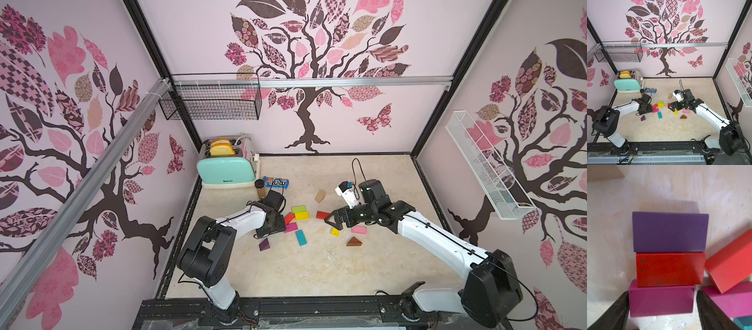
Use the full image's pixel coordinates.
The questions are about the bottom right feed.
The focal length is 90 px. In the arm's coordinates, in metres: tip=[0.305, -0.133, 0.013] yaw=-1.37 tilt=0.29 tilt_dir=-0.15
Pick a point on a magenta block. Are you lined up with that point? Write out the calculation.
Magenta block: at (661, 301)
Where the gripper would land: (662, 296)
Error right in the image ≈ -0.001 m
Error up in the image ≈ 0.003 m
Image right, in the arm's axes = (cos(yaw), sin(yaw)) = (cos(-1.37), sin(-1.37)) = (0.199, -0.980)
Image up, in the arm's axes = (-sin(yaw), cos(yaw)) = (0.980, 0.199)
Move = error right * image right + error up * image up = -0.001 * (0.199, -0.980) + 0.003 * (0.980, 0.199) = (0.003, 0.002) m
Target = tip + move = (0.305, -0.133) + (0.003, 0.002) = (0.308, -0.131) m
Distance to move = sqrt(0.003^2 + 0.002^2) = 0.004 m
Lined up (within 0.02 m)? 0.004 < 0.02, so yes
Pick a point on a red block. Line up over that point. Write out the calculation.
Red block: at (670, 269)
Where the gripper would land: (662, 296)
Error right in the image ≈ 0.007 m
Error up in the image ≈ 0.032 m
Image right, in the arm's axes = (cos(yaw), sin(yaw)) = (cos(-1.37), sin(-1.37)) = (0.199, -0.980)
Image up, in the arm's axes = (-sin(yaw), cos(yaw)) = (0.980, 0.199)
Move = error right * image right + error up * image up = 0.007 * (0.199, -0.980) + 0.032 * (0.980, 0.199) = (0.033, 0.000) m
Target = tip + move = (0.305, -0.133) + (0.033, 0.000) = (0.338, -0.133) m
Distance to move = sqrt(0.033^2 + 0.000^2) = 0.033 m
Lined up before moving (within 0.02 m)? 0.033 >= 0.02, so no
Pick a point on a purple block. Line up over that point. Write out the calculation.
Purple block: at (670, 232)
Where the gripper would land: (662, 296)
Error right in the image ≈ 0.006 m
Error up in the image ≈ 0.063 m
Image right, in the arm's axes = (cos(yaw), sin(yaw)) = (cos(-1.37), sin(-1.37)) = (0.199, -0.980)
Image up, in the arm's axes = (-sin(yaw), cos(yaw)) = (0.980, 0.199)
Move = error right * image right + error up * image up = 0.006 * (0.199, -0.980) + 0.063 * (0.980, 0.199) = (0.063, 0.007) m
Target = tip + move = (0.305, -0.133) + (0.063, 0.007) = (0.368, -0.126) m
Distance to move = sqrt(0.063^2 + 0.007^2) = 0.063 m
Lined up before moving (within 0.02 m)? 0.063 >= 0.02, so no
